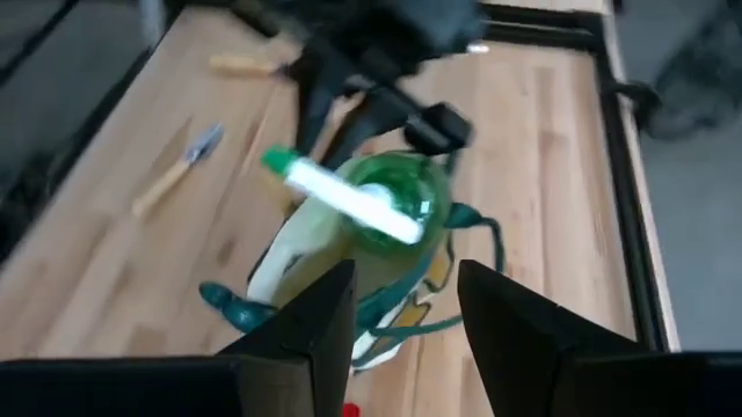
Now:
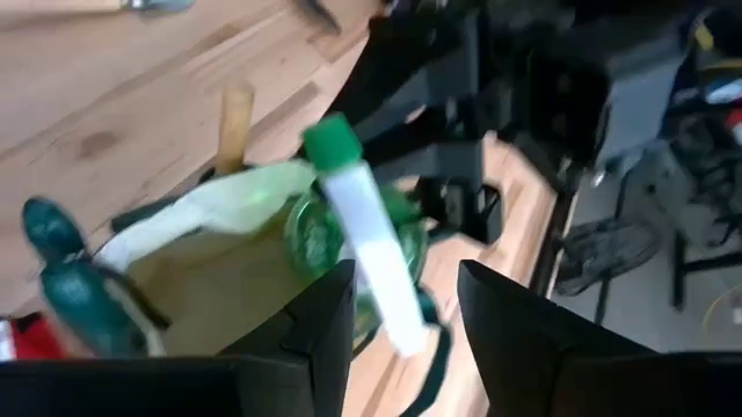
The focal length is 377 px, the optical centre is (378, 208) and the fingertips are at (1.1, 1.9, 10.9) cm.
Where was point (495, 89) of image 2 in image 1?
[368, 58]
